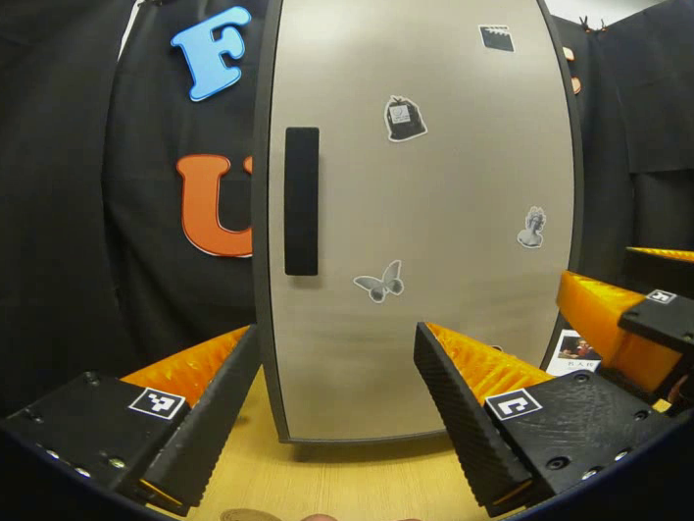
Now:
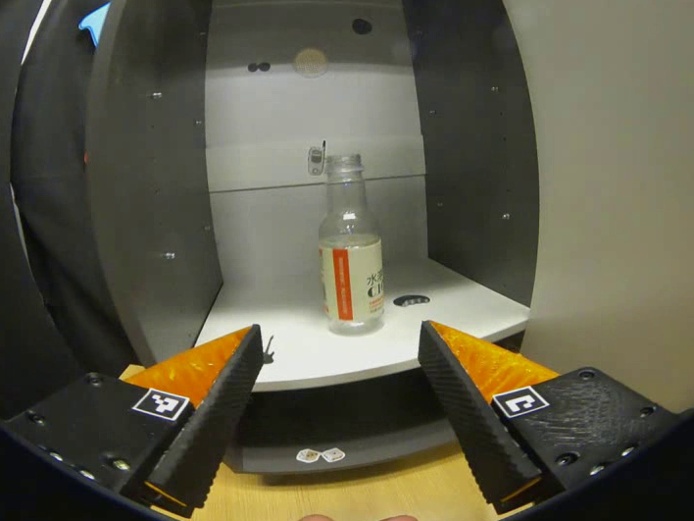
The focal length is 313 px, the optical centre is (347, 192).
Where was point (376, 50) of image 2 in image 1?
hidden
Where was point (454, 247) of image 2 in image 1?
hidden
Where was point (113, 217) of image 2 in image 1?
[267, 222]
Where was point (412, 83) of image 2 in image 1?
hidden
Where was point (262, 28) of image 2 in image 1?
hidden
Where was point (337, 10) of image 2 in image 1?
hidden
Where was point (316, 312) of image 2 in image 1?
hidden
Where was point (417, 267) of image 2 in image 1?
hidden
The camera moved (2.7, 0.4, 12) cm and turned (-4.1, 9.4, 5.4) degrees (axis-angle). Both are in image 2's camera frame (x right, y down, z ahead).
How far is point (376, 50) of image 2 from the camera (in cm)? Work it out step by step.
In image 1: hidden, so can't triangulate
Estimated depth ≈ 48.4 cm
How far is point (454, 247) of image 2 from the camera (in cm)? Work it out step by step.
In image 1: hidden, so can't triangulate
Estimated depth ≈ 42.9 cm
